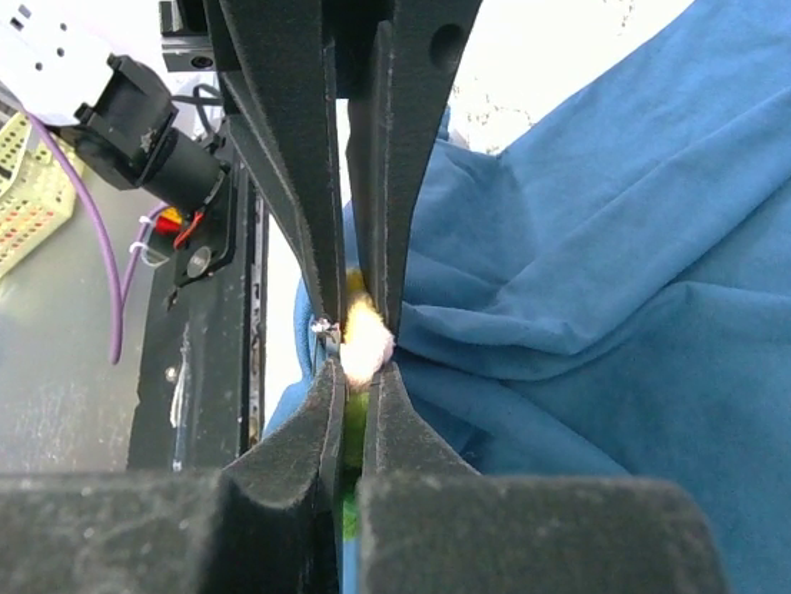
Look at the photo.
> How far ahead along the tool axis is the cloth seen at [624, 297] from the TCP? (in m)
The cloth seen at [624, 297]: 0.065 m.
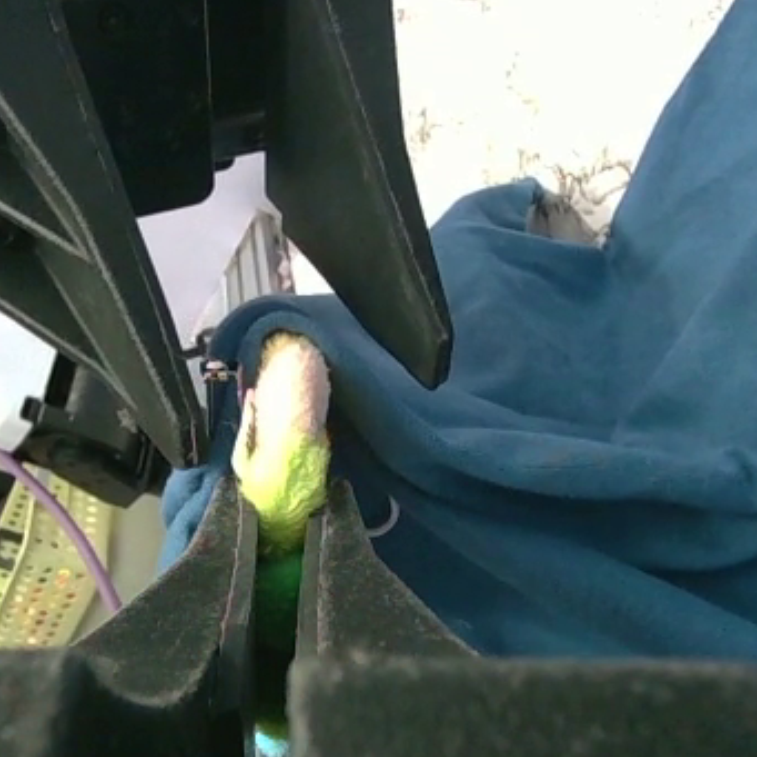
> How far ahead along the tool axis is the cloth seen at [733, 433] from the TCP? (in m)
The cloth seen at [733, 433]: 0.043 m.
